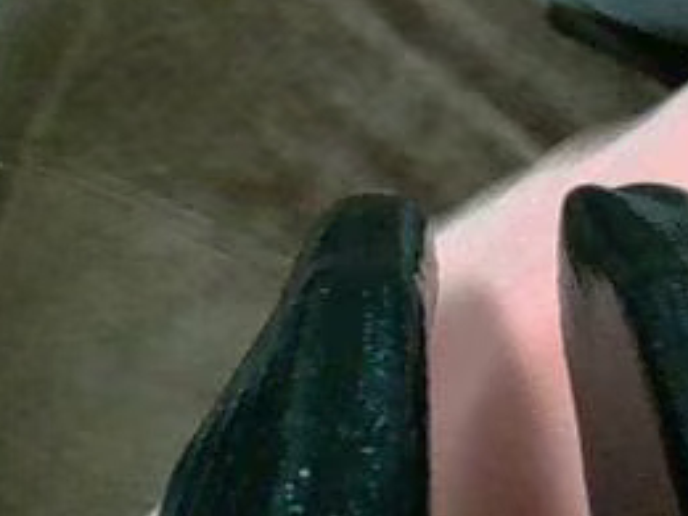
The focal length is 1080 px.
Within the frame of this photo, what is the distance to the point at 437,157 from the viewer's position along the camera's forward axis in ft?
1.47

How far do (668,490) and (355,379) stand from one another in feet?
0.07

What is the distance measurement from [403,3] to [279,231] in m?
0.11

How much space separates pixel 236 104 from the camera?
43.8 centimetres

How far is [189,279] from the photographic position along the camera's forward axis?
1.363 feet

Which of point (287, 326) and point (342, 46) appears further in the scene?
point (342, 46)

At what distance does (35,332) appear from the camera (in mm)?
398

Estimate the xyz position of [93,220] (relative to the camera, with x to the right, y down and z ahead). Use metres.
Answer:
(-0.095, -0.015, 0.420)

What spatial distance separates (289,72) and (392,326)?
1.240 feet

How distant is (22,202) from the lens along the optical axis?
0.42m

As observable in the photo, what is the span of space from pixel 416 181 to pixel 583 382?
1.183 ft

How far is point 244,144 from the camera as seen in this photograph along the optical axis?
1.429ft

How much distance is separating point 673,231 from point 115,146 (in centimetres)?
37.2

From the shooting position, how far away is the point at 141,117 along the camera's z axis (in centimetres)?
43.5

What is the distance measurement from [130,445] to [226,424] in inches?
12.53

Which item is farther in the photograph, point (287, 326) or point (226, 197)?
point (226, 197)

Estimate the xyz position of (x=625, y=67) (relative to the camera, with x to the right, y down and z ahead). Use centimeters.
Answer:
(12.1, -8.2, 45.5)

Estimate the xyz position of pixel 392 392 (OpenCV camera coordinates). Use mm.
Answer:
(3, 8, 69)

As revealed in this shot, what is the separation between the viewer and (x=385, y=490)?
63 millimetres

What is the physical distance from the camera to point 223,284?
1.371 ft
